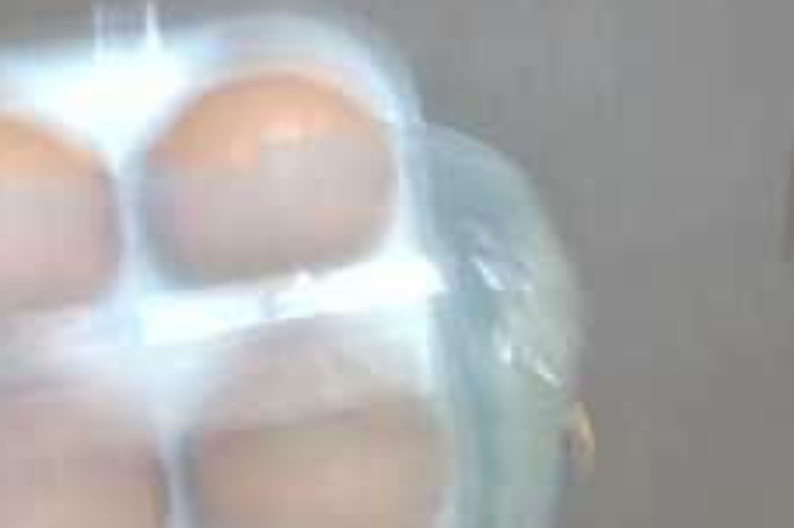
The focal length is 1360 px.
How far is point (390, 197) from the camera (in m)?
0.220
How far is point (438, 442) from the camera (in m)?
0.224
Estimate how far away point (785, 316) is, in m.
0.278
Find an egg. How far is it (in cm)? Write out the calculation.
Pixel: (274, 166)
Endpoints: (159, 174), (393, 174)
Size in the image = 393 − 159 = 234 px
Actual size ≈ 3.7 cm
Distance from the camera = focal length × actual size / size in the image = 1360 × 3.7 / 234 = 21.5 cm
